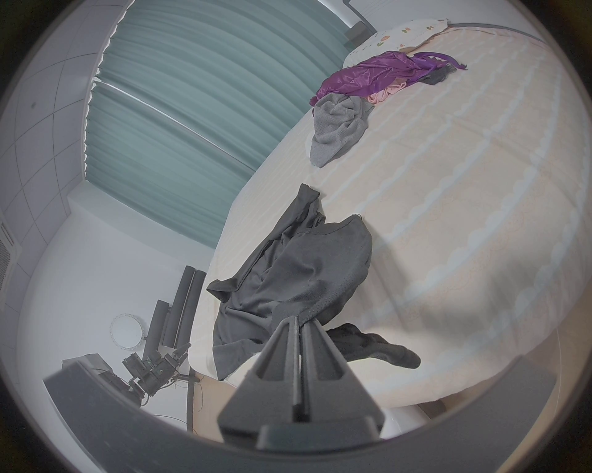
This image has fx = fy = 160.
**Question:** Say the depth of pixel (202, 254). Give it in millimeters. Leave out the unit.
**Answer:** 2408

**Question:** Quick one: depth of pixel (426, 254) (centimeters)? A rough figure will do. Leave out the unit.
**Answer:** 14

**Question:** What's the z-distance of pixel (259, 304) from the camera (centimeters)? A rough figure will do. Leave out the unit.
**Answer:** 31

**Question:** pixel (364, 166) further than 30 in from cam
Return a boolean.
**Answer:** False

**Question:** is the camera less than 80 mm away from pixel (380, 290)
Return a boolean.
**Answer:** False

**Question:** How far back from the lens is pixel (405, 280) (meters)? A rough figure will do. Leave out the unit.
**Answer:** 0.15

